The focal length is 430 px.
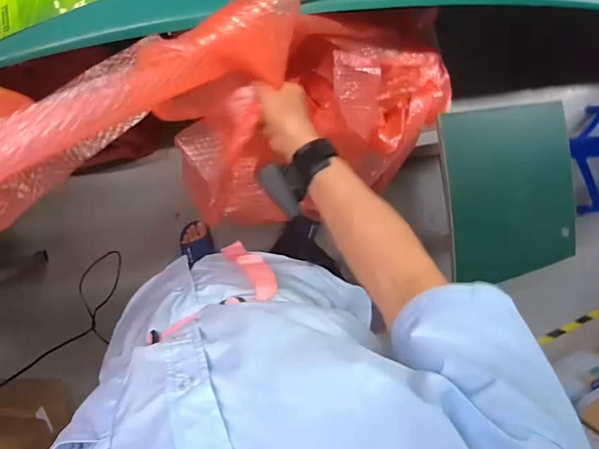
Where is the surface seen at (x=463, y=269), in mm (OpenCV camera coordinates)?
(391, 114, 963)

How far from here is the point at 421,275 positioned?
39.5cm

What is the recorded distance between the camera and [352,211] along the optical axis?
16.84 inches

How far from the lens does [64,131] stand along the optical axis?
30.7 centimetres

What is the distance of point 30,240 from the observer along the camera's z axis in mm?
1120

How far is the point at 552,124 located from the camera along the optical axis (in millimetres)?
931

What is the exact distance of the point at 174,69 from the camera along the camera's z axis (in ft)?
1.321

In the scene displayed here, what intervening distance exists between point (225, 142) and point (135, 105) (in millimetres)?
205

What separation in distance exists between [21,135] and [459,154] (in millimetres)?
840

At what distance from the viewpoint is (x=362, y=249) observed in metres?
0.427

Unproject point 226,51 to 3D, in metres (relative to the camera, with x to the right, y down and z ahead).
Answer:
(-0.079, -0.193, 0.446)

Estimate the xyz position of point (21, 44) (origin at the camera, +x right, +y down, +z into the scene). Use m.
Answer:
(-0.404, -0.258, 0.488)

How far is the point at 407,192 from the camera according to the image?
4.775 ft

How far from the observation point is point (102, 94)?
32.1cm

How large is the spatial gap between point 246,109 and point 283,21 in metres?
0.134
